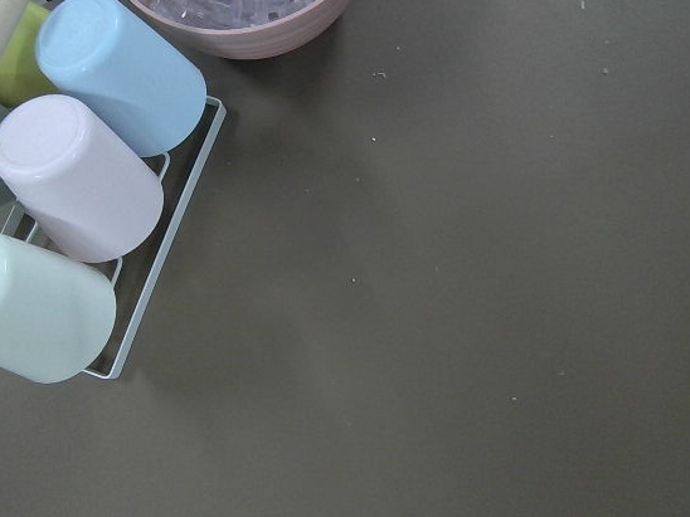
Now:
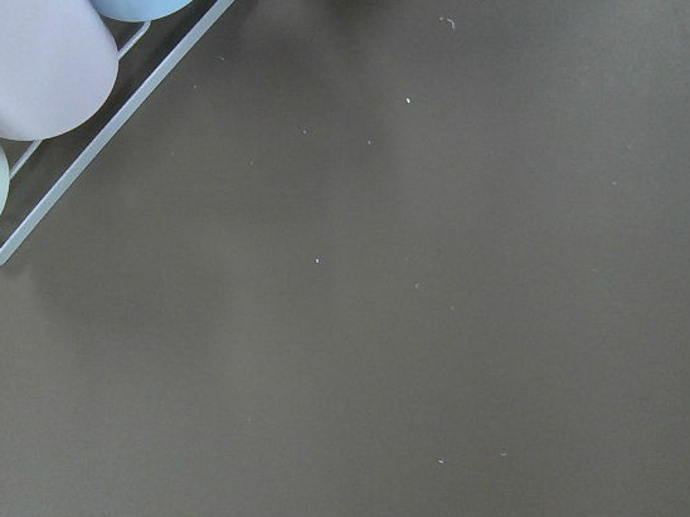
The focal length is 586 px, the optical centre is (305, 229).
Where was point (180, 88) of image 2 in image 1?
[206, 196]
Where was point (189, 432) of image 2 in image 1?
[307, 450]
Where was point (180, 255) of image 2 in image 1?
[250, 316]
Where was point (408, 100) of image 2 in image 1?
[373, 139]
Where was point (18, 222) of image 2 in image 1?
[120, 337]
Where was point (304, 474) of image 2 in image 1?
[410, 450]
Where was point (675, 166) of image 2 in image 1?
[592, 106]
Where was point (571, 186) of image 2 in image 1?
[520, 151]
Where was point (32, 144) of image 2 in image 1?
[113, 276]
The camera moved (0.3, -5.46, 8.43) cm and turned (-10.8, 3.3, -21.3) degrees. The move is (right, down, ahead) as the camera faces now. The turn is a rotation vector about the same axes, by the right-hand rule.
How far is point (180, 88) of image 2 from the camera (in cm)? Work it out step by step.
Same point in image 1: (206, 196)
Lens distortion: small
With the camera's turn undone = (206, 196) rotated by (10.8, -3.3, 21.3) degrees = (208, 42)
Disparity in y = 42 - 88 = -46 px
Pixels from centre = 42 - 229 = -187 px
Depth = (focal length * move down - pixels from centre * move ahead) / disparity = (586 * (-5.46) - (-187) * 8.43) / (-46) = (-3199.56 - (-1576.41)) / (-46) = -1623.15 / (-46) = 35.3 cm
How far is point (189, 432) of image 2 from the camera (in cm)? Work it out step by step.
Same point in image 1: (307, 450)
Lens distortion: small
With the camera's turn undone = (307, 450) rotated by (10.8, -3.3, 21.3) degrees = (217, 314)
Disparity in y = 314 - 432 = -118 px
Pixels from centre = 314 - 229 = 85 px
Depth = (focal length * move down - pixels from centre * move ahead) / disparity = (586 * (-5.46) - 85 * 8.43) / (-118) = (-3199.56 - 716.55) / (-118) = -3916.11 / (-118) = 33.2 cm
